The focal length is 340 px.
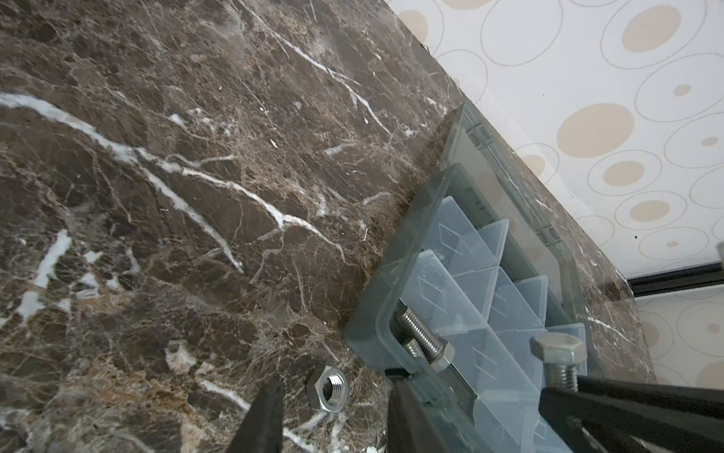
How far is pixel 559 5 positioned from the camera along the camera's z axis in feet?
1.545

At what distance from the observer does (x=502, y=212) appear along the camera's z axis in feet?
1.583

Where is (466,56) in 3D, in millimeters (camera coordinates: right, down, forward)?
(162, -252, 539)

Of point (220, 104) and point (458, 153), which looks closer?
point (220, 104)

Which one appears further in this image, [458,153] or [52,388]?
[458,153]

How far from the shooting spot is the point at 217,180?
21.3 cm

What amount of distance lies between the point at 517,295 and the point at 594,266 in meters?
0.471

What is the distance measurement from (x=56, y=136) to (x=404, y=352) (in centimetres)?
22.2

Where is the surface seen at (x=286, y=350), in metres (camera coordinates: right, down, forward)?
(-0.048, 0.072, 0.212)

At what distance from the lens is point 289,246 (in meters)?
0.235

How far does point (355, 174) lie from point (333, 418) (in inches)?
7.13

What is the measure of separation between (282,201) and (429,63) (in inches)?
13.98

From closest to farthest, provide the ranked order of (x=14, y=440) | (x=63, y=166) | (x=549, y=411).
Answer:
(x=14, y=440) < (x=63, y=166) < (x=549, y=411)

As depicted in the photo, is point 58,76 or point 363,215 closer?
point 58,76

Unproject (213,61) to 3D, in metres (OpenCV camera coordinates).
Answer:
(-0.112, -0.115, 0.239)

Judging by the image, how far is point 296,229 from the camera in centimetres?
24.4

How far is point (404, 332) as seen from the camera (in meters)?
0.283

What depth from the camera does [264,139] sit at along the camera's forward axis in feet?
0.817

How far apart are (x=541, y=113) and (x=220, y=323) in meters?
0.600

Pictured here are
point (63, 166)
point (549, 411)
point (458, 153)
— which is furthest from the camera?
point (458, 153)

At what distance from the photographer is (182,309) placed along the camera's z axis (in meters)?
0.178

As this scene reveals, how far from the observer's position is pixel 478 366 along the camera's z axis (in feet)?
0.972

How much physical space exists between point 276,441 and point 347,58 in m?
0.348
